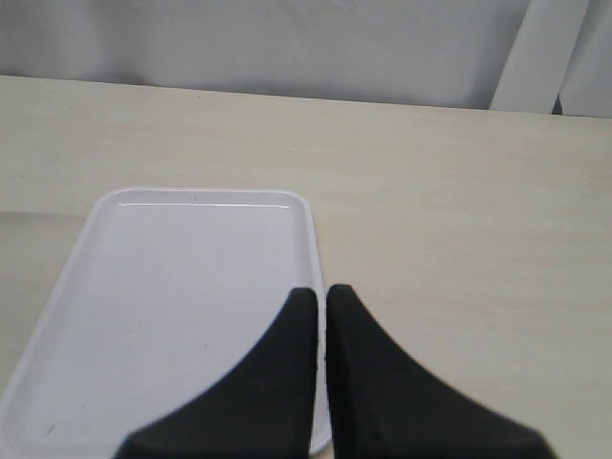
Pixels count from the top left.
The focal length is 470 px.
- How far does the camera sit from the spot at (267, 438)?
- The spot at (267, 438) appears at a camera distance of 5.4 cm.
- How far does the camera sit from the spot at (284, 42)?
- The spot at (284, 42) appears at a camera distance of 66.6 cm.
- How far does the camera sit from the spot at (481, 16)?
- The spot at (481, 16) appears at a camera distance of 63.3 cm.
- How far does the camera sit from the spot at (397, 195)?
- The spot at (397, 195) appears at a camera distance of 50.7 cm.
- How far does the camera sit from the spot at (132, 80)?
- The spot at (132, 80) appears at a camera distance of 69.8 cm.
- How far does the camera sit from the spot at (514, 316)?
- The spot at (514, 316) appears at a camera distance of 38.3 cm.
